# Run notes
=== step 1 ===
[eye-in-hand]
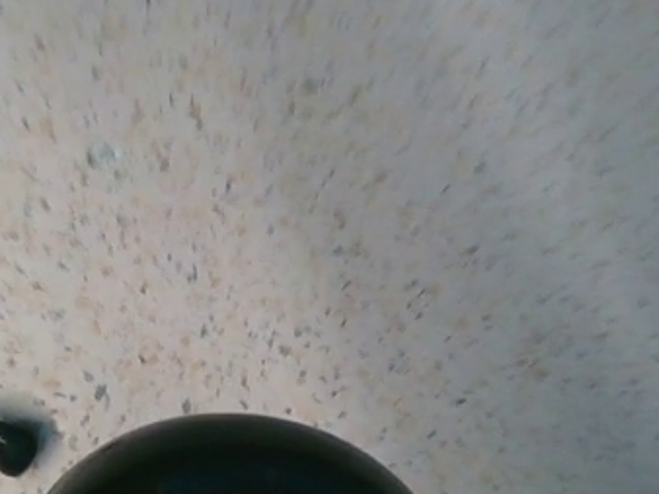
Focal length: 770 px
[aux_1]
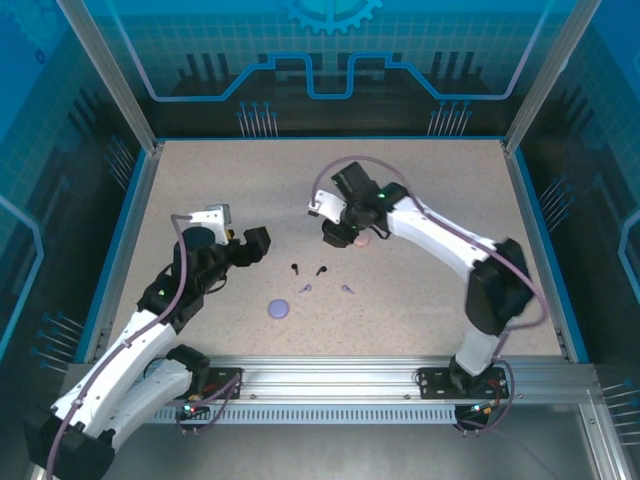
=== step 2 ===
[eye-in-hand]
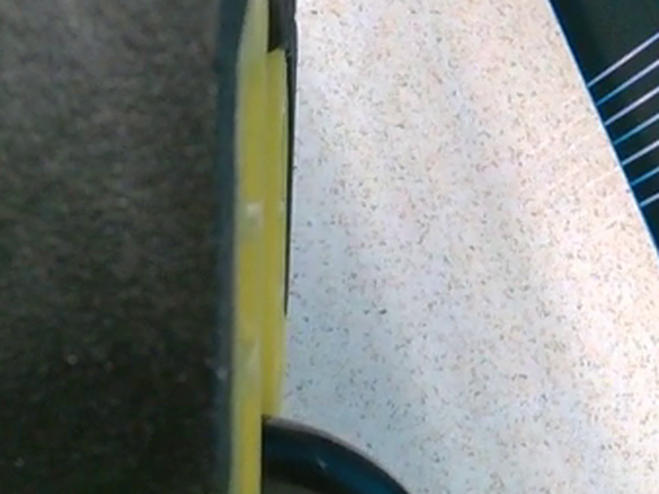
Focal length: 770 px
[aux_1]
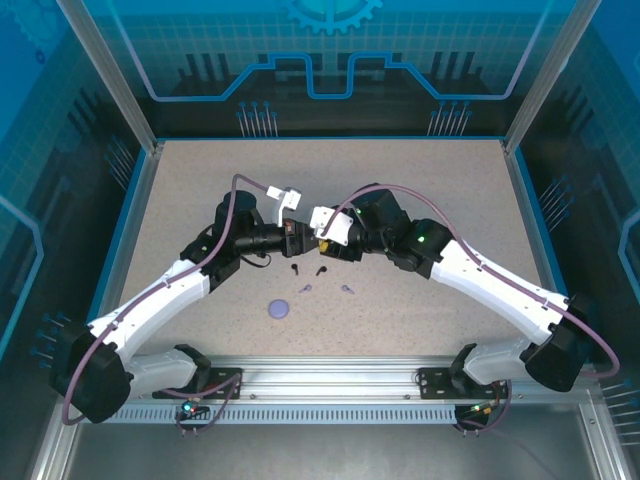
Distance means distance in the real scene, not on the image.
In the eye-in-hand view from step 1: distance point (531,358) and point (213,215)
About 0.114 m apart.

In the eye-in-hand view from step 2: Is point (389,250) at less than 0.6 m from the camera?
yep

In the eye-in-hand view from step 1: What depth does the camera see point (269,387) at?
Estimated at 0.235 m.

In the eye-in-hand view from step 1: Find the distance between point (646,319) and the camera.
Its depth is about 0.273 m.

